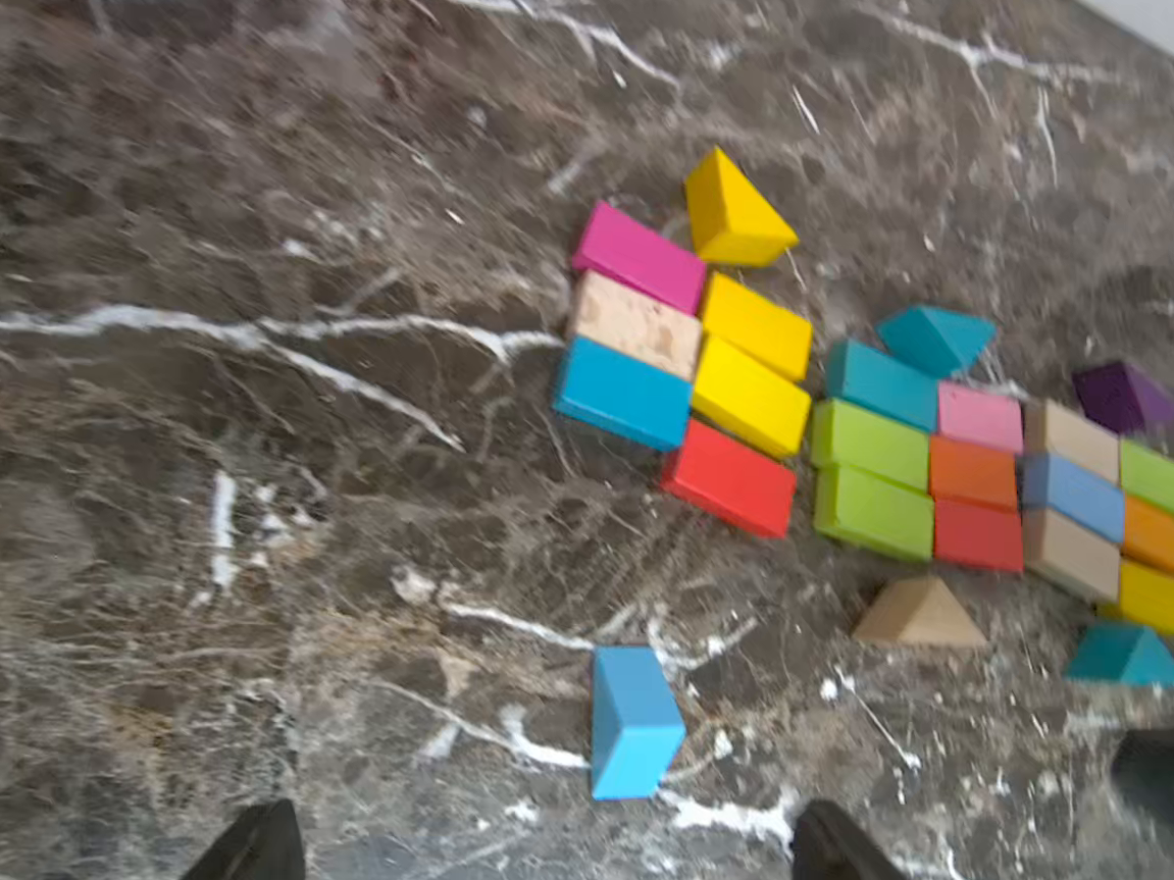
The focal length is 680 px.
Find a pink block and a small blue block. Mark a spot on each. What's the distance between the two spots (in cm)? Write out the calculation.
Pink block: pixel (625, 251), depth ≈ 31.4 cm
Small blue block: pixel (640, 722), depth ≈ 26.0 cm
Offset in the image plane ≈ 18.3 cm
Depth offset = 31.4 - 26.0 = 5.4 cm
Total distance = √(offset in the image plane² + depth offset²) = √(18.3² + 5.4²) = 19.1 cm
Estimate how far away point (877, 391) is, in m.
0.35
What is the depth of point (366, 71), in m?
0.30
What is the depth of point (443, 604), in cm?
27.0
